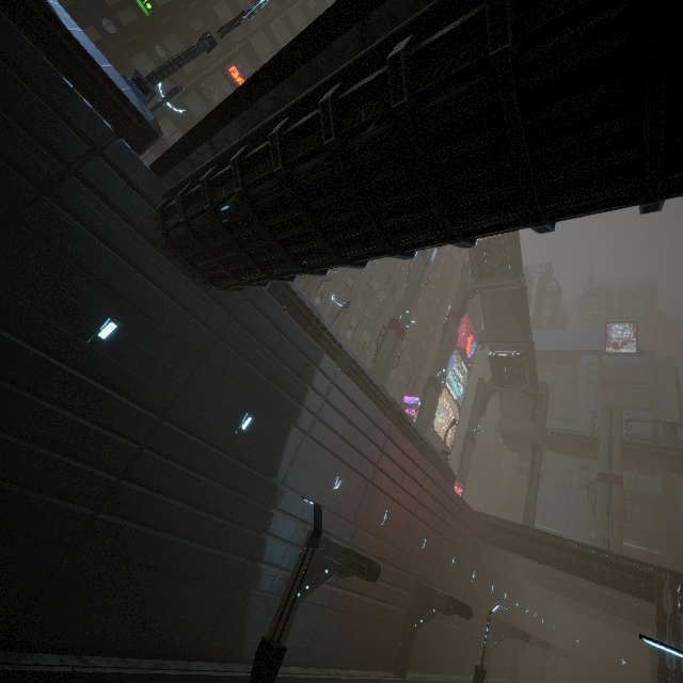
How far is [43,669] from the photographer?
26.1 ft

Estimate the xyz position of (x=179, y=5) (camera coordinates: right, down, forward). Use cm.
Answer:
(-1001, -2078, 2114)

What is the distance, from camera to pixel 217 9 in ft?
81.4

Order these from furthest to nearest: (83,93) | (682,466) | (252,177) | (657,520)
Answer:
(657,520), (682,466), (83,93), (252,177)

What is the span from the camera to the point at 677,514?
42688 mm

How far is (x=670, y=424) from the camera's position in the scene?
38781 mm

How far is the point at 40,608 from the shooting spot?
8.53 metres

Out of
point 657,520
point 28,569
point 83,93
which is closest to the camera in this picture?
point 28,569

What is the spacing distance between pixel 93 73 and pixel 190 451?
38.1 ft

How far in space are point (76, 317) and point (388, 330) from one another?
74.6ft

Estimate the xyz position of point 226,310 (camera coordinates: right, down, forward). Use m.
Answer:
(-4.18, -1.15, 12.43)

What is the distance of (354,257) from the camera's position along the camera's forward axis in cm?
810

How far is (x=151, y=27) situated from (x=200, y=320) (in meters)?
20.9

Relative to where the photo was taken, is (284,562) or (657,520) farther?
(657,520)

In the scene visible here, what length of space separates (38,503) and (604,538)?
4553 cm

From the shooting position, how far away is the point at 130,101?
34.3 ft

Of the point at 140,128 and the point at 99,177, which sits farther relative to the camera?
the point at 140,128

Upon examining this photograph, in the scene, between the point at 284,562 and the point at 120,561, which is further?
the point at 284,562

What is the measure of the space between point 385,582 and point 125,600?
14.9 metres

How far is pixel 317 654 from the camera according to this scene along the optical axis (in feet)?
52.1

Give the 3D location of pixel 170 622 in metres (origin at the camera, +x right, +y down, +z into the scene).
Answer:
(-5.47, 8.97, 10.90)

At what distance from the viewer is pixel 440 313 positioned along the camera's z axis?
4872 centimetres

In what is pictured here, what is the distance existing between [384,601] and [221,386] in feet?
55.1
